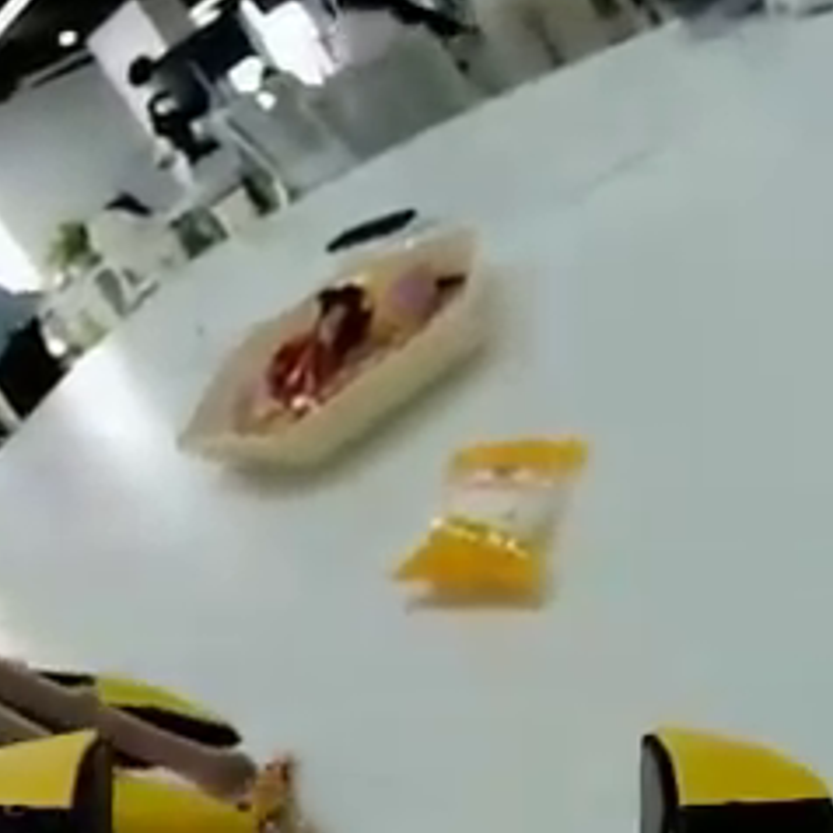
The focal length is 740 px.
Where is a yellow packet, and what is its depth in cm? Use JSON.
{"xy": [484, 554], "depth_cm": 22.9}
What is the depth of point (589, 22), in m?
2.140
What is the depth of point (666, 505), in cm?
22.0
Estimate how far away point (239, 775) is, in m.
0.203
